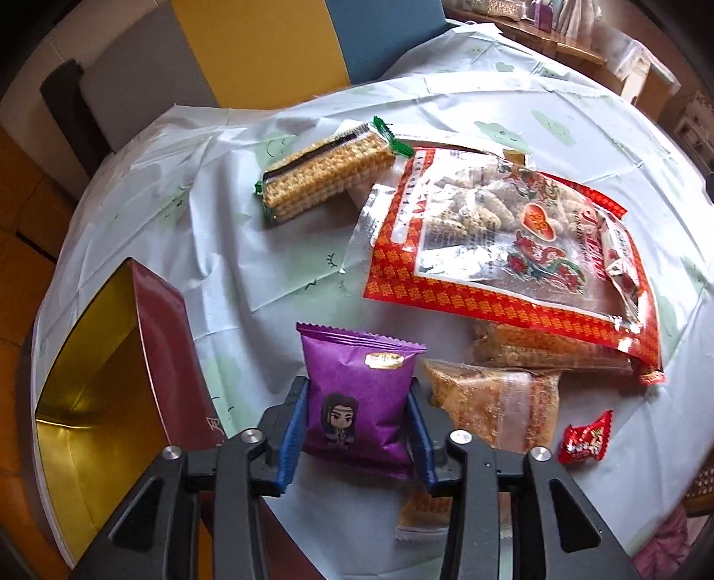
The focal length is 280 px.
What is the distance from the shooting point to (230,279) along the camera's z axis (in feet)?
0.548

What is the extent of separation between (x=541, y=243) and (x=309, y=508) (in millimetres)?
186

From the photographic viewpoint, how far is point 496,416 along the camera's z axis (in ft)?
0.313

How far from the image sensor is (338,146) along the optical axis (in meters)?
0.160

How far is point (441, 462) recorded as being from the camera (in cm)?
6.5

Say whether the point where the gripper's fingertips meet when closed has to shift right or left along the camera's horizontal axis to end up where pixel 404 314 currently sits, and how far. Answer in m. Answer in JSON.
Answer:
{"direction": "right", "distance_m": 0.026}

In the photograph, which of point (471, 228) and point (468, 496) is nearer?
point (468, 496)

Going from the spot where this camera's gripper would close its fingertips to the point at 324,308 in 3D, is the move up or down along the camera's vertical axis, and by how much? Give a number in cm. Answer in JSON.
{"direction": "up", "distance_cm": 3.6}

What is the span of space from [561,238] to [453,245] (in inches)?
2.82

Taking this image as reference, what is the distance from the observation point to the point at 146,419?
144mm

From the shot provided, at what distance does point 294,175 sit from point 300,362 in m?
0.120

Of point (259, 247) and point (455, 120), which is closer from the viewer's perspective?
point (259, 247)

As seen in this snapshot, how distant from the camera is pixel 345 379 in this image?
0.099 metres

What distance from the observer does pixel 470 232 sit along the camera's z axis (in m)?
0.125

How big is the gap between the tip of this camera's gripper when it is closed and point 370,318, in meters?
0.034

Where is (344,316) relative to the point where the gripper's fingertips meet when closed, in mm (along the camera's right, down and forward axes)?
(-5, -32, 14)

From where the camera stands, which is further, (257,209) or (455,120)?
(455,120)

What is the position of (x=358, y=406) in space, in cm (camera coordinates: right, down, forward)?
(0.1, 3.4, 9.5)

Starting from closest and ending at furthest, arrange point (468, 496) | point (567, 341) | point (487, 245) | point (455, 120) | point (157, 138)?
point (468, 496) → point (567, 341) → point (487, 245) → point (455, 120) → point (157, 138)

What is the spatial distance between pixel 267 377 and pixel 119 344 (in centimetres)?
15.9

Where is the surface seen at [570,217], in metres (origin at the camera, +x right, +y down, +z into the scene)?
(0.135, -0.059, 0.125)

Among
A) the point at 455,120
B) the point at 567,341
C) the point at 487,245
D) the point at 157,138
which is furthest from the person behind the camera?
the point at 157,138

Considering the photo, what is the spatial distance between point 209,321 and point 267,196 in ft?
0.291

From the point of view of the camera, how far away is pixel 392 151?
0.149m

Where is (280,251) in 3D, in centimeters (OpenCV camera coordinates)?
(-4.7, -3.8, 16.6)

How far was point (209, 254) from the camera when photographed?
0.177m

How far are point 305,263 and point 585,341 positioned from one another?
159 millimetres
